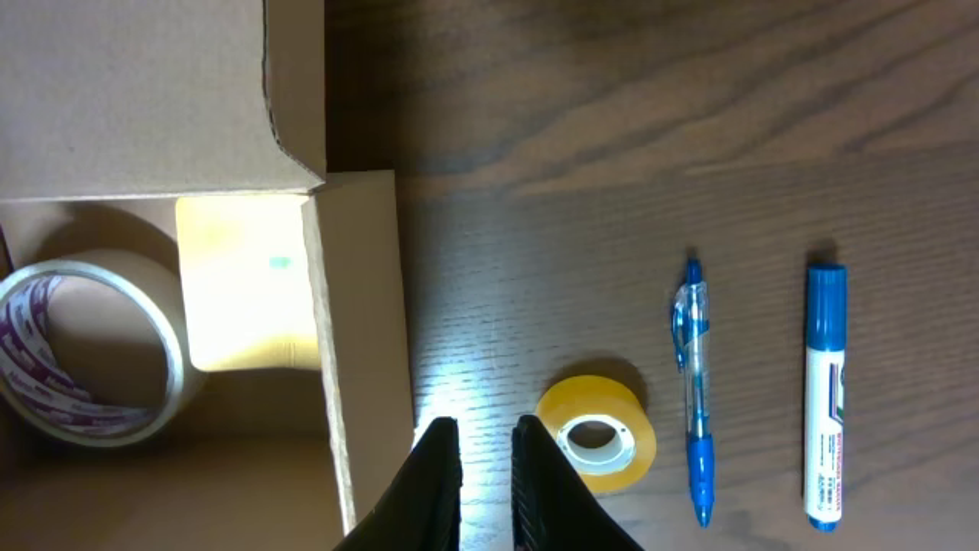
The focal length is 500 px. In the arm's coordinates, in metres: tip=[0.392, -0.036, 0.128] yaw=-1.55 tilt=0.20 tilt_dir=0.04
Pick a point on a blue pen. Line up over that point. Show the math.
Blue pen: pixel (692, 323)
Going straight down, the gripper lands at: (488, 278)
Error right in the picture: about 0.094 m
Error up in the picture: about -0.019 m
Picture right, in the arm's axes = (cos(yaw), sin(yaw)) = (cos(-1.55), sin(-1.55)) = (0.021, -1.000)
Picture up, in the arm's axes = (-sin(yaw), cos(yaw)) = (1.000, 0.021)
Move = error right * picture right + error up * picture up = 0.094 * (0.021, -1.000) + (-0.019) * (1.000, 0.021) = (-0.017, -0.094) m
New position = tip + move = (0.392, -0.036) + (-0.017, -0.094) = (0.375, -0.130) m
Distance to move = sqrt((-0.017)^2 + (-0.094)^2) = 0.096 m
Lined up before moving (within 0.02 m)? 0.096 >= 0.02, so no
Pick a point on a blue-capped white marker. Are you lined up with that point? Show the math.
Blue-capped white marker: pixel (828, 274)
Going straight down, the gripper lands at: (488, 278)
Error right in the picture: about 0.148 m
Error up in the picture: about 0.006 m
Picture right, in the arm's axes = (cos(yaw), sin(yaw)) = (cos(-1.55), sin(-1.55)) = (0.021, -1.000)
Picture up, in the arm's axes = (-sin(yaw), cos(yaw)) = (1.000, 0.021)
Move = error right * picture right + error up * picture up = 0.148 * (0.021, -1.000) + 0.006 * (1.000, 0.021) = (0.009, -0.148) m
New position = tip + move = (0.392, -0.036) + (0.009, -0.148) = (0.401, -0.184) m
Distance to move = sqrt(0.009^2 + (-0.148)^2) = 0.148 m
Lined up (within 0.02 m)? 0.148 >= 0.02, so no
